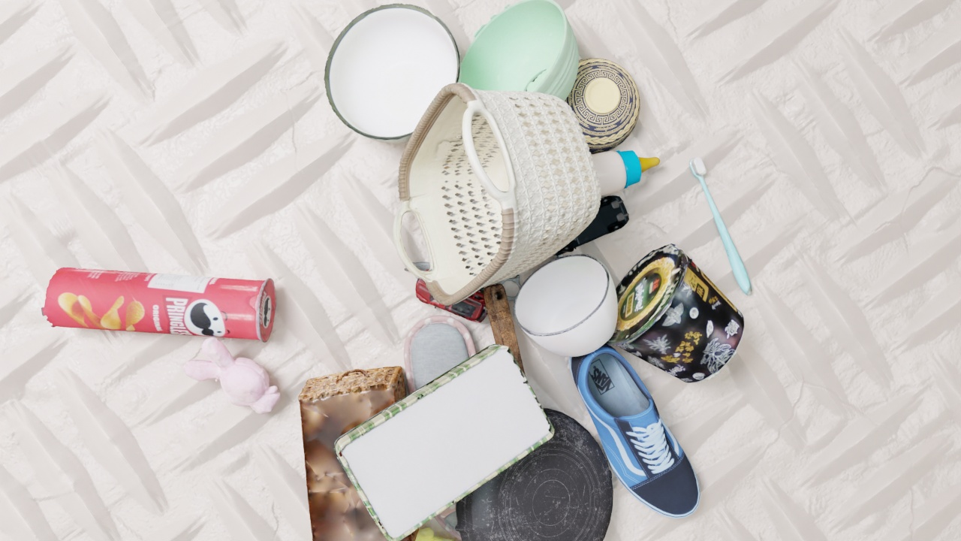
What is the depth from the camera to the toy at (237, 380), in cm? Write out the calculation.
Edge pixels: (190, 360), (271, 410)
Actual span across the view ~ 10.8 cm
Apparent span = sqrt((271 - 190)**2 + (410 - 360)**2) = 95 px
Focal length ~ 690 px
Distance from the camera = focal length * actual span / apparent span = 690 * 10.8 / 95 = 78.4 cm
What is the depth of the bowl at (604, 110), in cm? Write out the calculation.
Edge pixels: (600, 58), (600, 152)
Actual span across the view ~ 11.0 cm
Apparent span = 152 - 58 = 94 px
Distance from the camera = focal length * actual span / apparent span = 690 * 11.0 / 94 = 80.7 cm
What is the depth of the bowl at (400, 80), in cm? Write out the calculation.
Edge pixels: (391, 4), (391, 140)
Actual span across the view ~ 15.4 cm
Apparent span = 140 - 4 = 136 px
Distance from the camera = focal length * actual span / apparent span = 690 * 15.4 / 136 = 78.1 cm
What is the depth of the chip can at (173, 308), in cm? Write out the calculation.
Edge pixels: (46, 296), (275, 311)
Actual span across the view ~ 25.8 cm
Apparent span = sqrt((275 - 46)**2 + (311 - 296)**2) = 229 px
Distance from the camera = focal length * actual span / apparent span = 690 * 25.8 / 229 = 77.7 cm
